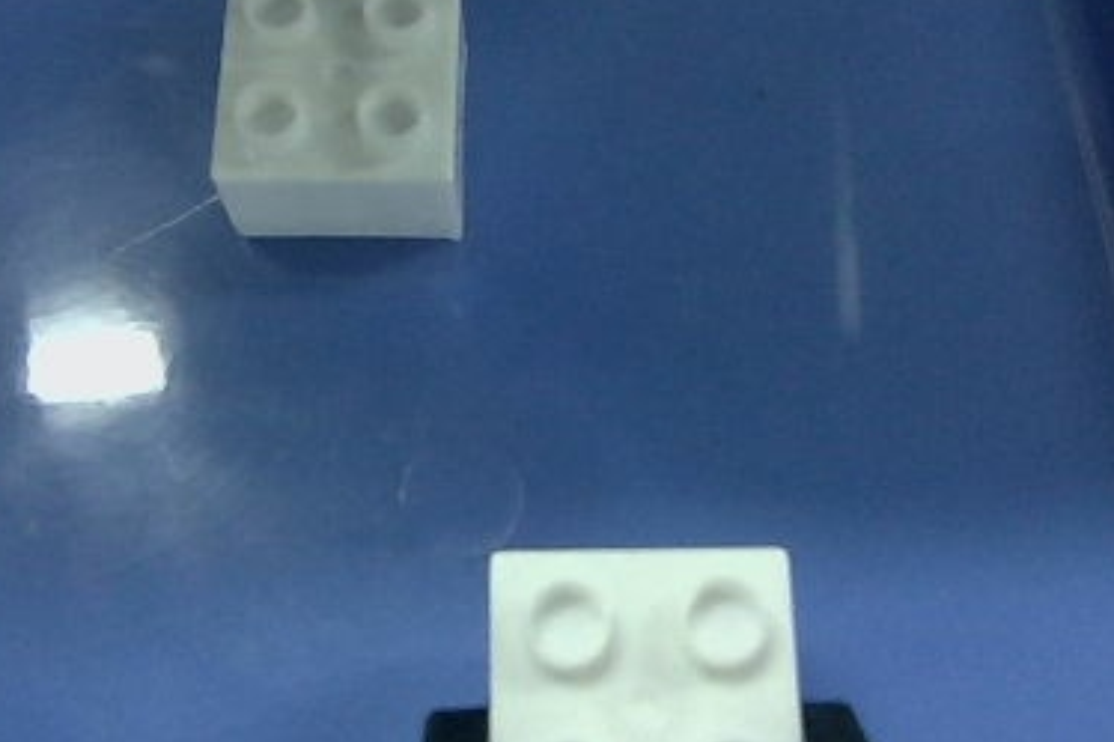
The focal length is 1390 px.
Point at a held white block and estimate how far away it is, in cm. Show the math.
Location: (644, 707)
Endpoints: (488, 712), (798, 709)
Apparent size = sqrt((798 - 488)**2 + (712 - 709)**2) = 310 px
Physical size ~ 3.1 cm
Distance = focal length * physical size / apparent size = 1390 * 3.1 / 310 = 13.9 cm
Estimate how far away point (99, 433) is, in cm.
18.8
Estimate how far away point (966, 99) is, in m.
0.21
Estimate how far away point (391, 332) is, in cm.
19.3
